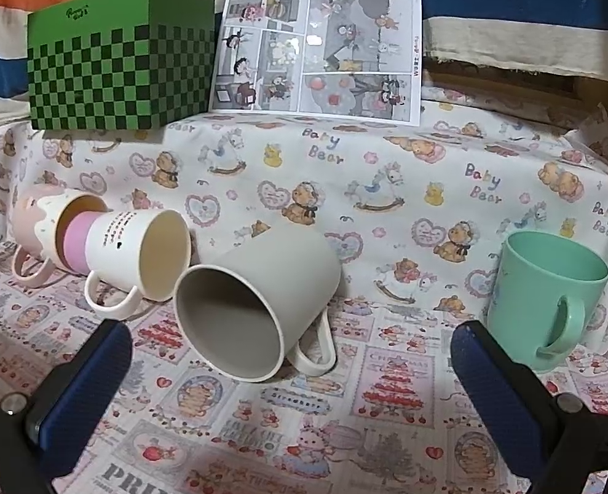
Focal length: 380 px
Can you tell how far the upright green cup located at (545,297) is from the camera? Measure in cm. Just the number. 21.4
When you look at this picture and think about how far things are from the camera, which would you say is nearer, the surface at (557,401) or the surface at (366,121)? surface at (557,401)
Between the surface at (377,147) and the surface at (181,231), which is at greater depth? surface at (181,231)
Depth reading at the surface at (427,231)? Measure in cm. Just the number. 29.5
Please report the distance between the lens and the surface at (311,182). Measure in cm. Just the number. 30.0
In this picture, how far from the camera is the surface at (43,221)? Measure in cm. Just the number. 29.3
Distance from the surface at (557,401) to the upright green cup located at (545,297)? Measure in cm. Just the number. 18.2
